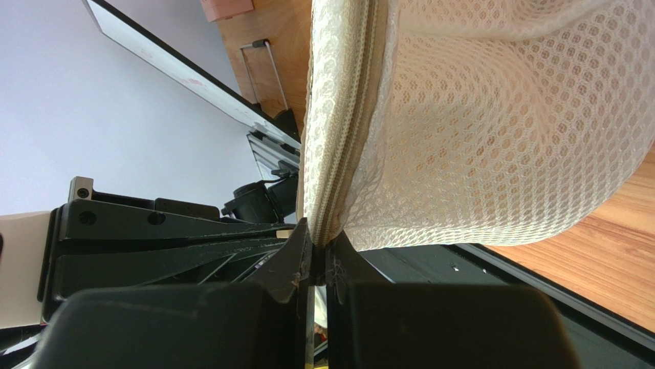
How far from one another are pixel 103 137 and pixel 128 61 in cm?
16.8

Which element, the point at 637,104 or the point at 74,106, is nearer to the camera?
the point at 637,104

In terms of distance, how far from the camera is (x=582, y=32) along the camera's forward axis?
13.6cm

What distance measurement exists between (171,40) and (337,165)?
0.744m

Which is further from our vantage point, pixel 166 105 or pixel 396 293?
pixel 166 105

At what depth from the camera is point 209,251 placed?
0.615ft

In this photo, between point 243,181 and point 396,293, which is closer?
point 396,293

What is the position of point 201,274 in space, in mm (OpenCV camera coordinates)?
(-74, 55, 199)

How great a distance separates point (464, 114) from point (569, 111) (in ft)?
0.150

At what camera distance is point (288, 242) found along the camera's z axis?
10.6cm

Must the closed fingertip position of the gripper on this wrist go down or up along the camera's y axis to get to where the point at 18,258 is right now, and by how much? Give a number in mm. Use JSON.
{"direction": "down", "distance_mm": 20}

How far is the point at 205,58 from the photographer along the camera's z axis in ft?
2.426

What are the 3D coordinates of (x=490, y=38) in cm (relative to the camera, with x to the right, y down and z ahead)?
(7.8, -6.8, 15.3)

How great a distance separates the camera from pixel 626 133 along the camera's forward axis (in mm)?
136

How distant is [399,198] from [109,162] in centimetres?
76.3

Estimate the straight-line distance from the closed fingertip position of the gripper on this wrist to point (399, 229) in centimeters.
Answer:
3.8

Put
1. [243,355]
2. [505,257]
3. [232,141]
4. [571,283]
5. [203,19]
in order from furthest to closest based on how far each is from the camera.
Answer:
[232,141], [203,19], [505,257], [571,283], [243,355]

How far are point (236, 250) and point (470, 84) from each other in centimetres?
14.8

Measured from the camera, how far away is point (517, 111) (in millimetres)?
134

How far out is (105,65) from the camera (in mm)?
657

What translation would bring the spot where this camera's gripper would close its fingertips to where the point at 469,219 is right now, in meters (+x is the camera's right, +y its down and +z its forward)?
(0.068, -0.001, 0.001)

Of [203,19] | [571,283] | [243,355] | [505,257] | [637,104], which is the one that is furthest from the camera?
[203,19]

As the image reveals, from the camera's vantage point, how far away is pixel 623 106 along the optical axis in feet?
0.435

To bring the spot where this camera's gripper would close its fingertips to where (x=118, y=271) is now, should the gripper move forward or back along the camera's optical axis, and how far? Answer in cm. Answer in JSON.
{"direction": "forward", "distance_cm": 2.0}

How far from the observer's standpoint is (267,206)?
0.563 m

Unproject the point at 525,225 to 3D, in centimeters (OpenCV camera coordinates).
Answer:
(9.3, 1.9, 15.1)
